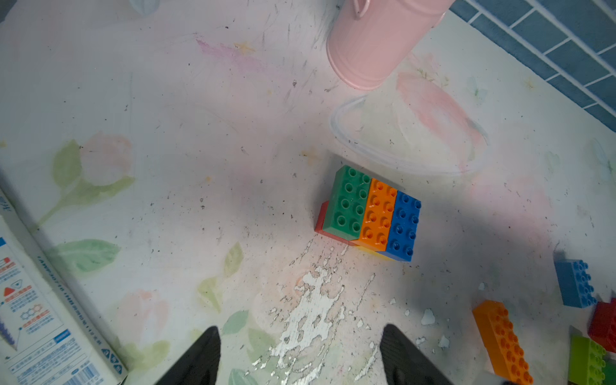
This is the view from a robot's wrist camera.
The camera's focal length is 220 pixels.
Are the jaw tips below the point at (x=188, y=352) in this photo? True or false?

false

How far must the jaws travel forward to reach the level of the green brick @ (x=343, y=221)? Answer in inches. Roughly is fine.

4 in

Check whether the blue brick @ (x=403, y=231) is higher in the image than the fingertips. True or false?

true

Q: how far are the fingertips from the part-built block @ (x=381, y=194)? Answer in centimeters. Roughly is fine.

17 cm

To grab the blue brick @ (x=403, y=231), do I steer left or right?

right

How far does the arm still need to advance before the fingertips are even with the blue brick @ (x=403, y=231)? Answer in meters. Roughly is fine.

0.12 m

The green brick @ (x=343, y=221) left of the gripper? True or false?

false

